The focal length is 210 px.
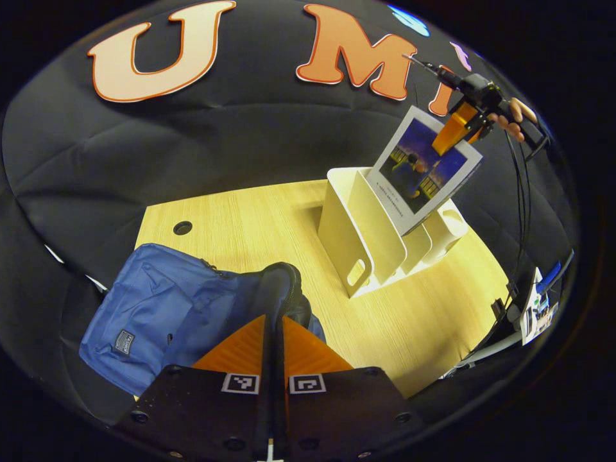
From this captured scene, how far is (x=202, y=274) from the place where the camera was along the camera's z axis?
0.319 m

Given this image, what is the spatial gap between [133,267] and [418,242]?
617 millimetres

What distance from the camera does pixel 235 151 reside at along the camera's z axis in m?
0.494

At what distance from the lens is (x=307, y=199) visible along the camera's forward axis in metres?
0.665

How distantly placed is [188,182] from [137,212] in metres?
0.230

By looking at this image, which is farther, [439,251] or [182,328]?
[439,251]

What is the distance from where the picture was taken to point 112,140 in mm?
278

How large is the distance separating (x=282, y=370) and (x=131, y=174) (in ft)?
2.054

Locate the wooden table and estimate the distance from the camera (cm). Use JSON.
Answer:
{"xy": [256, 217], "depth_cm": 57.8}

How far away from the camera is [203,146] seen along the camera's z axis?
441 millimetres

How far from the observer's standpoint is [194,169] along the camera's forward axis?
494 mm

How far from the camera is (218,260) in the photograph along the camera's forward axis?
0.462 m

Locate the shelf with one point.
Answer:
(366, 237)

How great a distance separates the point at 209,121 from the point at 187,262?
1.227 feet

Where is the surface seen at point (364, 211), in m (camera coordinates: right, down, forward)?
(0.143, -0.055, 0.503)

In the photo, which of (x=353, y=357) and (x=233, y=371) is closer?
(x=233, y=371)

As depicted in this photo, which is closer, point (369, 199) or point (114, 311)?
point (114, 311)

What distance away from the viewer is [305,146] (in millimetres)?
562

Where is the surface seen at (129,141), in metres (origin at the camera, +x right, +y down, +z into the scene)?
(-0.421, -0.262, 0.313)
